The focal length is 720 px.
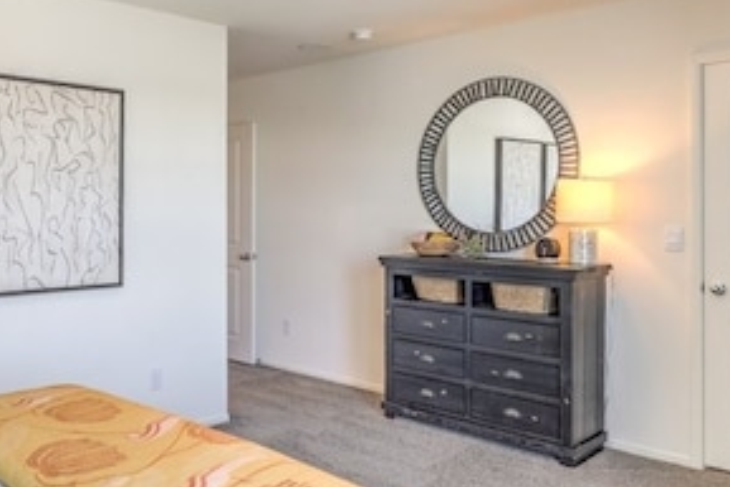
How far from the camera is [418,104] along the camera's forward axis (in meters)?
4.95

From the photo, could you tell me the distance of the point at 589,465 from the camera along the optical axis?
3.97 metres

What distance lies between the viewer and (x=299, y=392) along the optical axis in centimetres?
511

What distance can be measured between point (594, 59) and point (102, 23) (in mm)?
2689

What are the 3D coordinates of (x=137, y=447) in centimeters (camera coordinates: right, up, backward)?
(-59, -53, -178)

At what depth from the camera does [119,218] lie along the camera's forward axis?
365cm

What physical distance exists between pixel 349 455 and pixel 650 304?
178 cm

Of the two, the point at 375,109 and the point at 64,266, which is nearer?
the point at 64,266

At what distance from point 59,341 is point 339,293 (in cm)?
242

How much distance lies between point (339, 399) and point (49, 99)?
2.77 meters

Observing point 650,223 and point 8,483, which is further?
point 650,223

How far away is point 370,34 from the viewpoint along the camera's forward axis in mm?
4584

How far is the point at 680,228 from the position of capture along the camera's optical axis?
409 cm

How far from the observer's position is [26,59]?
3243mm

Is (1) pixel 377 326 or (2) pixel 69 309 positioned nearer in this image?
(2) pixel 69 309

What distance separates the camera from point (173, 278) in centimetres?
398

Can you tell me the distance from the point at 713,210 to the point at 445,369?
158 cm

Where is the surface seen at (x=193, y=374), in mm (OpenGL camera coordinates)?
(-1023, -772, -4115)

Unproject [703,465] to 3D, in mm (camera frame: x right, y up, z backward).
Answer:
(1636, -1115, -4042)

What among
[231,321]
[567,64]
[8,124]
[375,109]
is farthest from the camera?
[231,321]

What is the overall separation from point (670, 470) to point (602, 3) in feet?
8.06

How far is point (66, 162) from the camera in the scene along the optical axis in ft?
11.1

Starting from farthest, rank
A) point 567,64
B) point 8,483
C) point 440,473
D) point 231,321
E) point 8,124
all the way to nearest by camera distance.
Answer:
point 231,321 → point 567,64 → point 440,473 → point 8,124 → point 8,483
